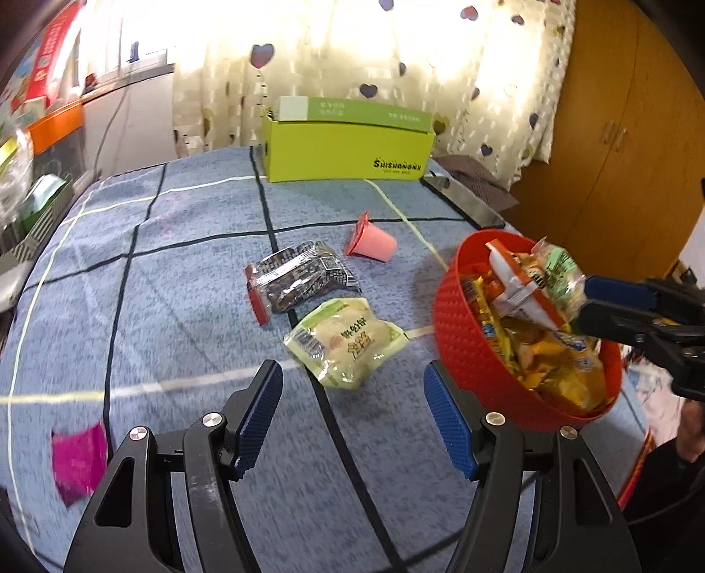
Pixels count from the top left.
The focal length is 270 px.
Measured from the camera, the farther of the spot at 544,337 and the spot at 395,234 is the spot at 395,234.
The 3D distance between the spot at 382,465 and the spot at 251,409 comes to 11 cm.
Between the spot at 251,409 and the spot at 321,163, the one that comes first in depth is the spot at 251,409.
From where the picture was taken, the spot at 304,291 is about 21 cm away.
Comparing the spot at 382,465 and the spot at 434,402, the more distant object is the spot at 382,465.
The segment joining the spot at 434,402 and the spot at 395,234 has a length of 24 cm.
